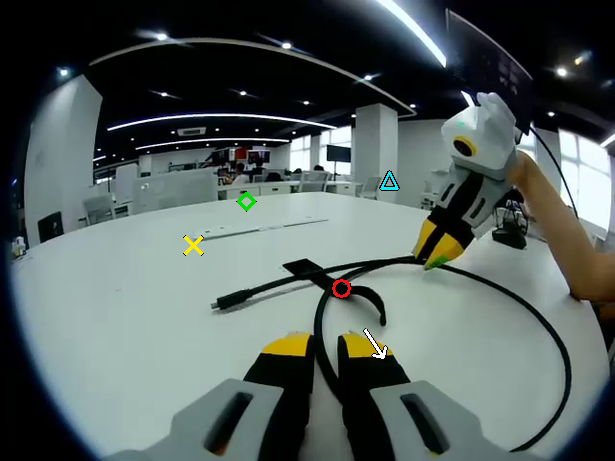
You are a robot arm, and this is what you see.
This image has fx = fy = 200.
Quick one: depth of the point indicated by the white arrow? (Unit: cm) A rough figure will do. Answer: 8 cm.
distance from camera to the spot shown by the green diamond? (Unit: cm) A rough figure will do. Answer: 82 cm.
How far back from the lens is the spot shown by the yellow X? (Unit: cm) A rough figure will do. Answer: 29 cm.
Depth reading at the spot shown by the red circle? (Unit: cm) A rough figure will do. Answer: 18 cm.
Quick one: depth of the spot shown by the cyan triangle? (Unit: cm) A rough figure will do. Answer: 418 cm.
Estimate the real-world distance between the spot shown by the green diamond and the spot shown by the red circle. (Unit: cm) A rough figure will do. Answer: 76 cm.
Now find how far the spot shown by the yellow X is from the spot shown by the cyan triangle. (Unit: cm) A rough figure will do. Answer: 442 cm.
